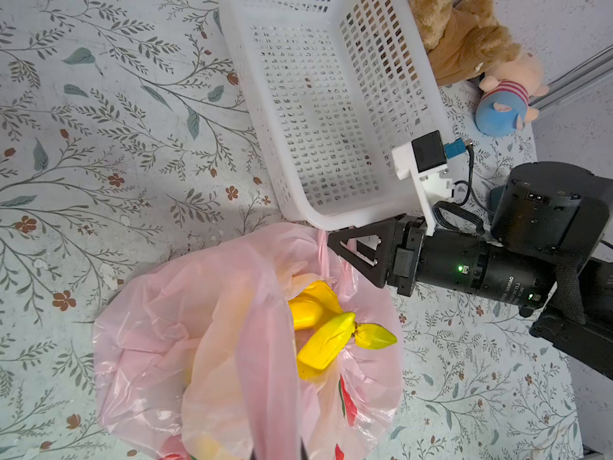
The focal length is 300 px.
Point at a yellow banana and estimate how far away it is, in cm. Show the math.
Pixel: (374, 337)
Edge pixels: (354, 336), (394, 336)
Size in the image = 394 − 354 = 40 px
Actual size ≈ 4.0 cm
Depth = focal length × actual size ÷ size in the image = 300 × 4.0 ÷ 40 = 30.0 cm
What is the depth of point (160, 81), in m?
0.357
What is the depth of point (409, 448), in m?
0.422
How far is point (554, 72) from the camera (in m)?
0.688
